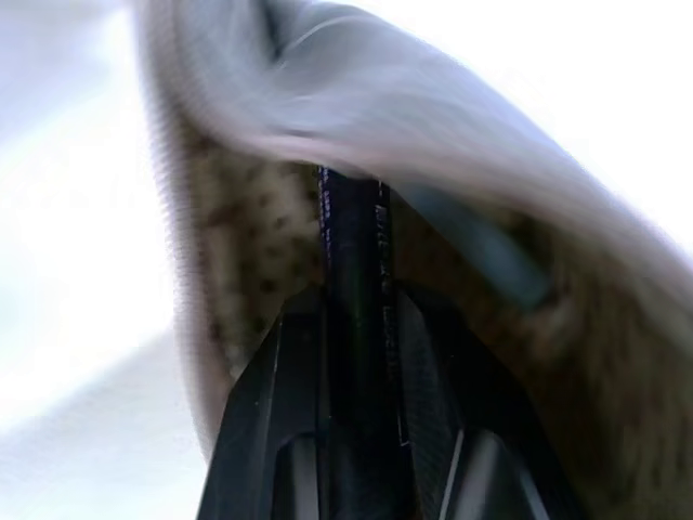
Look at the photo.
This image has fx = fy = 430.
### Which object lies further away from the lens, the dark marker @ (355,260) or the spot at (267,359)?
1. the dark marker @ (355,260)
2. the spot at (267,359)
1

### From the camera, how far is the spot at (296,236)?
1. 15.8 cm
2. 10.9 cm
2

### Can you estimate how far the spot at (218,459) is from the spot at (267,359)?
1.7 cm.

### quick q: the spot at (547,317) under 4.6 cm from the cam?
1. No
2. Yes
1

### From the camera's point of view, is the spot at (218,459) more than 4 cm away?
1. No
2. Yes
2

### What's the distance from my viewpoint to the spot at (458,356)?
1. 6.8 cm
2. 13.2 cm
1

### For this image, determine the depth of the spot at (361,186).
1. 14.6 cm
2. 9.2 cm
2

